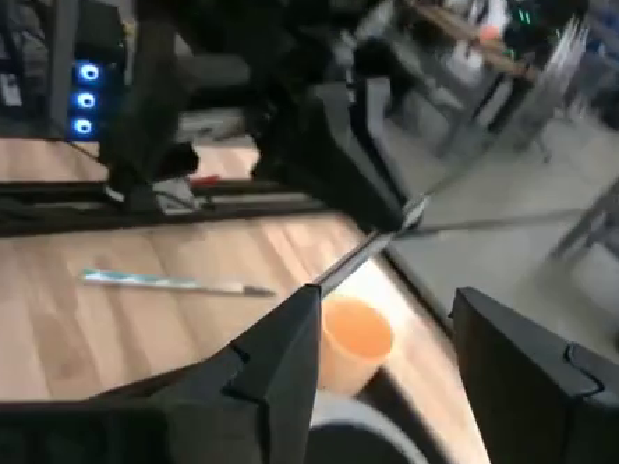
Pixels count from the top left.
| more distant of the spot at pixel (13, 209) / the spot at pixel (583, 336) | The spot at pixel (583, 336). |
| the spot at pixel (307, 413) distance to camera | 8.8 cm. |
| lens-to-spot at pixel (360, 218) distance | 21.3 cm. |
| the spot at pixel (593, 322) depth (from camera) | 242.4 cm. |
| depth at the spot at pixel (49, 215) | 54.8 cm. |
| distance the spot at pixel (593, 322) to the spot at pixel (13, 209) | 276.9 cm. |
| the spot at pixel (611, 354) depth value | 225.4 cm. |
